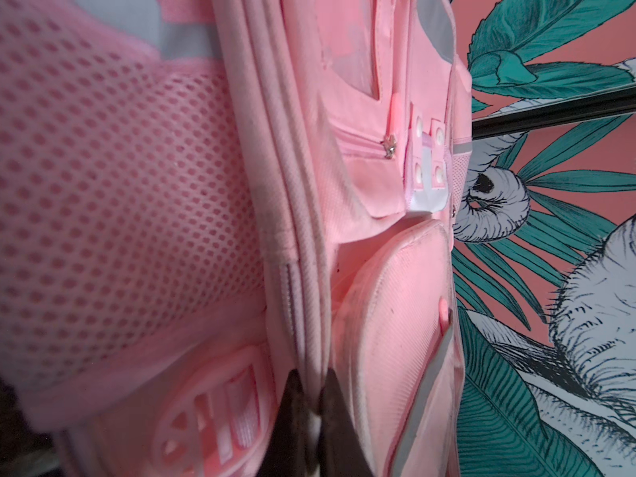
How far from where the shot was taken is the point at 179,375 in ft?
0.255

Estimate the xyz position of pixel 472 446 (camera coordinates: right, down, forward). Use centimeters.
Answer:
(32.0, 40.3, 57.5)

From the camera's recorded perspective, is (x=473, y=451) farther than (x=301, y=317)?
Yes

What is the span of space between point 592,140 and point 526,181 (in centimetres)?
11.2

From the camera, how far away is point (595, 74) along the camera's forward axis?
0.436 meters

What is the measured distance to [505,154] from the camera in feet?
1.873

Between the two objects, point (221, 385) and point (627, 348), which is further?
point (627, 348)

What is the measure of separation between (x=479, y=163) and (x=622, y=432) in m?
0.493

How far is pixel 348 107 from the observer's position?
0.109m

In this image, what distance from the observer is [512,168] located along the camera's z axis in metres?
0.563

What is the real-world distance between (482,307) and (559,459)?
25.9 cm

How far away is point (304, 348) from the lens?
8.4cm

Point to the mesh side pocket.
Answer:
(103,185)

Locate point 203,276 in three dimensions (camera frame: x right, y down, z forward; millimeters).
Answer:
(-34, 10, 78)

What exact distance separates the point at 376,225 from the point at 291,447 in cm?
8.3

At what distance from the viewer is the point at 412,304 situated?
15.7 cm

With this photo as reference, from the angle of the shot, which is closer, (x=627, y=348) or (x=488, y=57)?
(x=488, y=57)

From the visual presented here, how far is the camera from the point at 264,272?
0.277 ft
